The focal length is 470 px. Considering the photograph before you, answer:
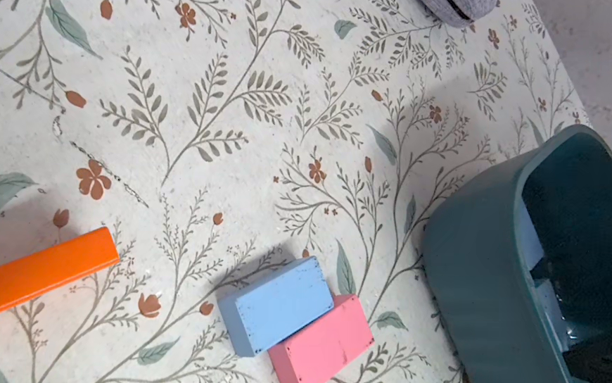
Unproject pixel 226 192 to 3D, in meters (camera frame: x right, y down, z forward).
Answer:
(-0.045, 0.001, 0.260)

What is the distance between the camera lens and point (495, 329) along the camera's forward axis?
0.318 m

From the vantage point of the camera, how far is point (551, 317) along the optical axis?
44.8cm

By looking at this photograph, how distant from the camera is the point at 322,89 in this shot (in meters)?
0.335

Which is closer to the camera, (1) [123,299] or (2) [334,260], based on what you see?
(1) [123,299]

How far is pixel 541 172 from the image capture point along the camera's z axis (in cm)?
41.9

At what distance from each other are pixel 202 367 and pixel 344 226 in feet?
0.432

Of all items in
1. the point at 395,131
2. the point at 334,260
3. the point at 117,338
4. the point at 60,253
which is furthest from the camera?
the point at 395,131

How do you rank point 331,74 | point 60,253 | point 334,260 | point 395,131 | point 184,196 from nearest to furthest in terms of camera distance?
point 60,253, point 184,196, point 334,260, point 331,74, point 395,131

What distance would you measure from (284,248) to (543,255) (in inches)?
10.17

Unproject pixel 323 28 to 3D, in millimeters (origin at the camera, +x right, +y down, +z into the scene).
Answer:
(7, -103, 351)

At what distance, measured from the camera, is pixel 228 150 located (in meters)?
0.268

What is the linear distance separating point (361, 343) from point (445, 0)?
271mm

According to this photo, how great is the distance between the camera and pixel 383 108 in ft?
1.225

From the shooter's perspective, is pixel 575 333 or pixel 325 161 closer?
pixel 325 161

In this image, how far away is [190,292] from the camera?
229 millimetres

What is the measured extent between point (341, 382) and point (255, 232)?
98 millimetres

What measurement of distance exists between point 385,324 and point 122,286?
0.180 m

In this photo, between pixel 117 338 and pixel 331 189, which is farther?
pixel 331 189

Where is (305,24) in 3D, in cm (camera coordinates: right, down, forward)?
(-0.5, -10.4, 34.0)

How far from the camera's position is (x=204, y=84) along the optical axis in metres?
0.269

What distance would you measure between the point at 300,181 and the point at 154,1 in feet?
0.421

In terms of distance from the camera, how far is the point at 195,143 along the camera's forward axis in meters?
0.254
